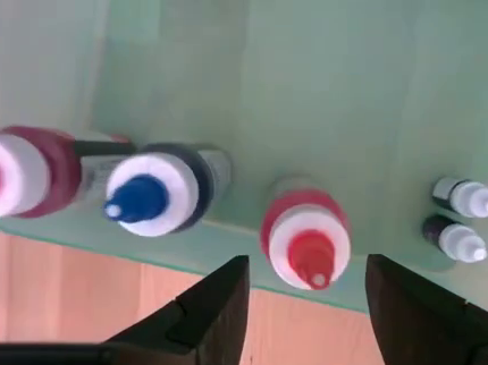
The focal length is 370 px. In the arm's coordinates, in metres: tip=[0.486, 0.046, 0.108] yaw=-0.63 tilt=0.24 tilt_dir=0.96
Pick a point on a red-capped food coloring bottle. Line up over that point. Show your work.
Red-capped food coloring bottle: pixel (305, 240)
Going straight down, the gripper lands at: (311, 271)
Error right in the picture: about -0.001 m
Error up in the picture: about 0.008 m
Picture right, in the arm's axes = (cos(yaw), sin(yaw)) = (cos(-0.63), sin(-0.63)) = (0.808, -0.589)
Picture up, in the arm's axes = (-sin(yaw), cos(yaw)) = (0.589, 0.808)
Move = error right * picture right + error up * picture up = -0.001 * (0.808, -0.589) + 0.008 * (0.589, 0.808) = (0.004, 0.007) m
Target = tip + move = (0.486, 0.046) + (0.004, 0.007) = (0.490, 0.053) m
Distance to move = sqrt(0.004^2 + 0.007^2) = 0.008 m
Lined up already (within 0.02 m)? 0.008 < 0.02, so yes
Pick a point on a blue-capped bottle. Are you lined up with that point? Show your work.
Blue-capped bottle: pixel (148, 196)
Going straight down, the gripper lands at: (311, 271)
Error right in the picture: about -0.047 m
Error up in the picture: about 0.022 m
Picture right, in the arm's axes = (cos(yaw), sin(yaw)) = (cos(-0.63), sin(-0.63)) = (0.808, -0.589)
Picture up, in the arm's axes = (-sin(yaw), cos(yaw)) = (0.589, 0.808)
Move = error right * picture right + error up * picture up = -0.047 * (0.808, -0.589) + 0.022 * (0.589, 0.808) = (-0.025, 0.045) m
Target = tip + move = (0.486, 0.046) + (-0.025, 0.045) = (0.461, 0.091) m
Distance to move = sqrt((-0.025)^2 + 0.045^2) = 0.051 m
Lined up (within 0.02 m)? 0.051 >= 0.02, so no
